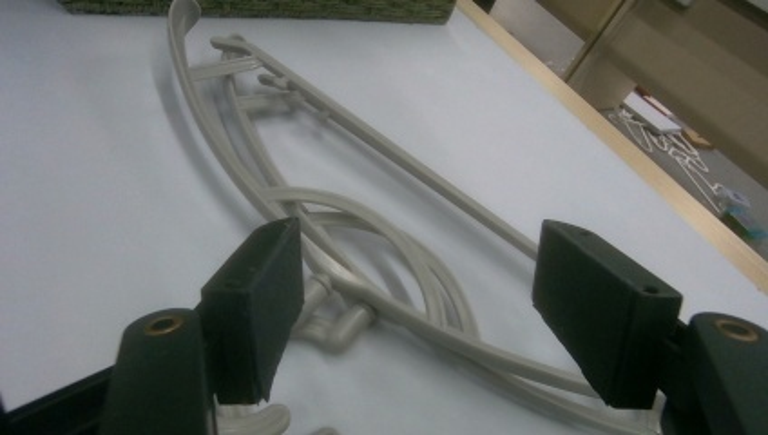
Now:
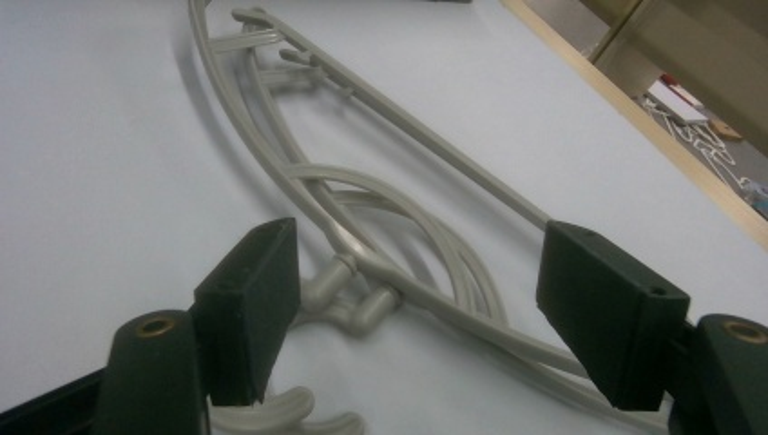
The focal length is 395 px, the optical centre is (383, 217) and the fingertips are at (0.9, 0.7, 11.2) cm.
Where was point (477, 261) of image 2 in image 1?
[449, 277]
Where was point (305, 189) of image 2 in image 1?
[282, 211]
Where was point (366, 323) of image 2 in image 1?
[342, 340]
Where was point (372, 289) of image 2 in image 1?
[348, 306]
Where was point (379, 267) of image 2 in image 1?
[354, 285]
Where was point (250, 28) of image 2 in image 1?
[229, 55]
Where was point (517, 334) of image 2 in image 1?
[488, 347]
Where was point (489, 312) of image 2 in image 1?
[461, 327]
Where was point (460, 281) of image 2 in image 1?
[432, 297]
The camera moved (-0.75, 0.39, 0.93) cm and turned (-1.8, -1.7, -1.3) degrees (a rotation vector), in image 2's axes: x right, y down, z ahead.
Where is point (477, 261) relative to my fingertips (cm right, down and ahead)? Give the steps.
In image 1: (449, 277)
Lens distortion: small
With the camera's turn undone = (449, 277) rotated by (1.8, 1.7, 1.3) degrees = (460, 266)
Disparity in x = 460 - 477 = -17 px
Pixels from centre = 460 - 383 = 77 px
Depth = (focal length * move right - pixels from centre * move ahead) / disparity = (395 * (-0.75) - 77 * 0.93) / (-17) = (-296.25 - 71.61) / (-17) = -367.86 / (-17) = 21.6 cm
Right of the camera = (x - centre x) * depth / focal length = (477 - 383) * 21.6 / 395 = 5.1 cm
Down from the camera = (y - centre y) * depth / focal length = (261 - 217) * 21.6 / 395 = 2.4 cm
From the fingertips = (right, down, depth) - fingertips = (5.1, 2.4, 21.6) - (0.9, 0.7, 11.2) = (4.2, 1.7, 10.4) cm
Is that point where the fingertips would close? no
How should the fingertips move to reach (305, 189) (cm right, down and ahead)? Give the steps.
In image 1: (282, 211)
Lens distortion: small
With the camera's turn undone = (282, 211) rotated by (1.8, 1.7, 1.3) degrees = (295, 197)
Disparity in x = 295 - 305 = -10 px
Pixels from centre = 295 - 383 = -88 px
Depth = (focal length * move right - pixels from centre * move ahead) / disparity = (395 * (-0.75) - (-88) * 0.93) / (-10) = (-296.25 - (-81.84)) / (-10) = -214.41 / (-10) = 21.4 cm
Right of the camera = (x - centre x) * depth / focal length = (305 - 383) * 21.4 / 395 = -4.2 cm
Down from the camera = (y - centre y) * depth / focal length = (189 - 217) * 21.4 / 395 = -1.5 cm
From the fingertips = (right, down, depth) - fingertips = (-4.2, -1.5, 21.4) - (0.9, 0.7, 11.2) = (-5.1, -2.2, 10.2) cm
Is that point where the fingertips would close? no
